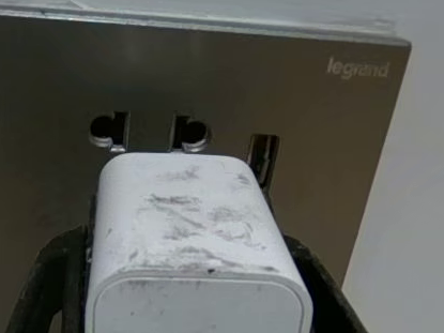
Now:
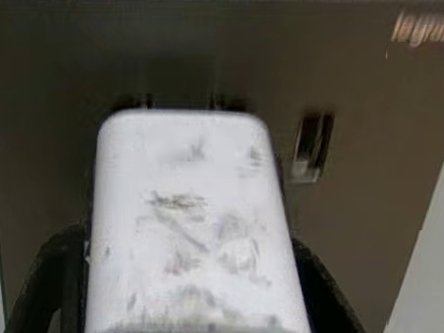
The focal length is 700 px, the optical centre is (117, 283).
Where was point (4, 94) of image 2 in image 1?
[3, 104]
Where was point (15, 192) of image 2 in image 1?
[5, 192]
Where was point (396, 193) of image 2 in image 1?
[333, 210]
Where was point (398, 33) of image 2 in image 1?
[332, 70]
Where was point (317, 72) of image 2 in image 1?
[266, 99]
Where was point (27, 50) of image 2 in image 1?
[25, 66]
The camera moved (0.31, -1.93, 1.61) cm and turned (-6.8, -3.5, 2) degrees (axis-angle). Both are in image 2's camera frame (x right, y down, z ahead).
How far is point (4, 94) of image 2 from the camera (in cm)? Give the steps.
Same point in image 1: (3, 104)
Lens distortion: small
Without the rotation = (3, 104) rotated by (6.8, 3.5, -2) degrees = (35, 18)
Shift in y = 18 - 94 = -76 px
Pixels from centre = 18 - 283 = -265 px
Depth = (focal length · move down - pixels from centre · move ahead) / shift = (700 · (-1.93) - (-265) · 1.61) / (-76) = (-1351 - (-426.65)) / (-76) = -924.35 / (-76) = 12.2 cm
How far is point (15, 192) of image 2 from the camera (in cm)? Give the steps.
Same point in image 1: (5, 192)
Lens distortion: small
Without the rotation = (5, 192) rotated by (6.8, 3.5, -2) degrees = (42, 110)
Shift in y = 110 - 192 = -82 px
Pixels from centre = 110 - 283 = -173 px
Depth = (focal length · move down - pixels from centre · move ahead) / shift = (700 · (-1.93) - (-173) · 1.61) / (-82) = (-1351 - (-278.53)) / (-82) = -1072.47 / (-82) = 13.1 cm
